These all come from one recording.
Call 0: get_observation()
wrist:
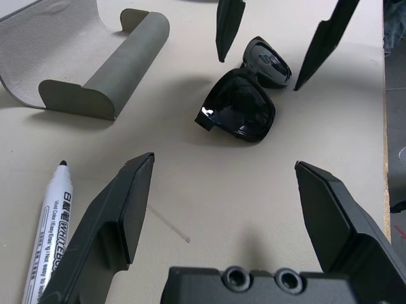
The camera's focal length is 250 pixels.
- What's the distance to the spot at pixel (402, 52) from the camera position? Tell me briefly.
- Somewhere near 75.4 in.
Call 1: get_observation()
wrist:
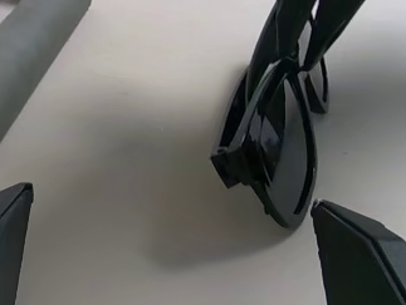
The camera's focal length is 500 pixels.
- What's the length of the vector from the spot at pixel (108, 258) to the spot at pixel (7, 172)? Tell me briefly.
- Close to 2.3 in.
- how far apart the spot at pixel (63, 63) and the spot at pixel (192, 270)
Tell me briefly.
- Roughly 5.6 in.
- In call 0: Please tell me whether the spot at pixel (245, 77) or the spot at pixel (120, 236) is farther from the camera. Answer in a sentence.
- The spot at pixel (245, 77) is further.
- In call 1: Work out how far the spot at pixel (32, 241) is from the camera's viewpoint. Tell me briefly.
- Roughly 6.6 in from the viewpoint.
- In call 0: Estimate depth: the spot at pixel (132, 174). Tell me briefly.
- Looks like 4.0 in.
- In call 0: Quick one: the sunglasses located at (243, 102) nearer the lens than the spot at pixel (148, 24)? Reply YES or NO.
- YES
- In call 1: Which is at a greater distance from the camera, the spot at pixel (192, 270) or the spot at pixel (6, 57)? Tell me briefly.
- The spot at pixel (6, 57).
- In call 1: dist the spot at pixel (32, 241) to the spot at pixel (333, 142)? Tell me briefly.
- Around 5.7 in.
